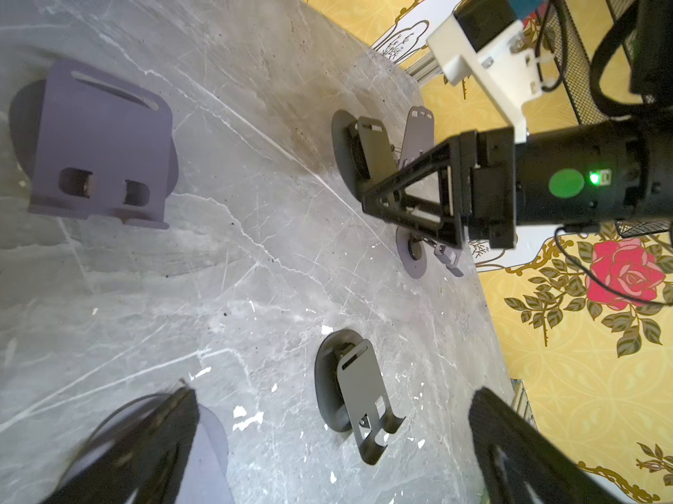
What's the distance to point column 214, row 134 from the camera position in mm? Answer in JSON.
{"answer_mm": 233}
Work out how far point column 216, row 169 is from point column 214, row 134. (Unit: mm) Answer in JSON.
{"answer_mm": 31}
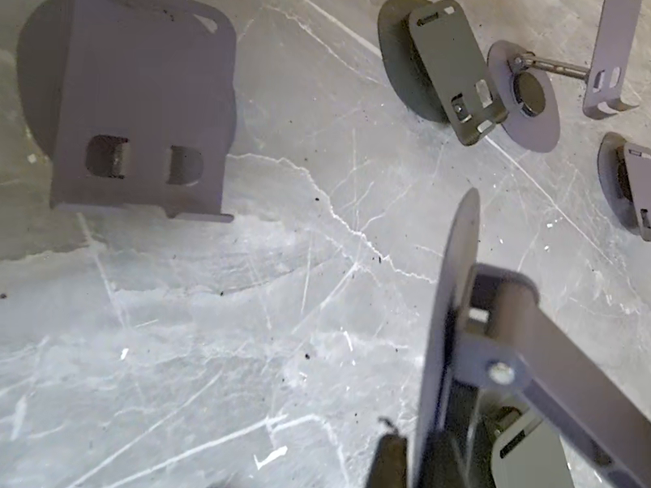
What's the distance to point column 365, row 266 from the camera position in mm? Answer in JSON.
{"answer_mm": 276}
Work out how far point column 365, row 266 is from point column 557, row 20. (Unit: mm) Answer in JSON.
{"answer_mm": 310}
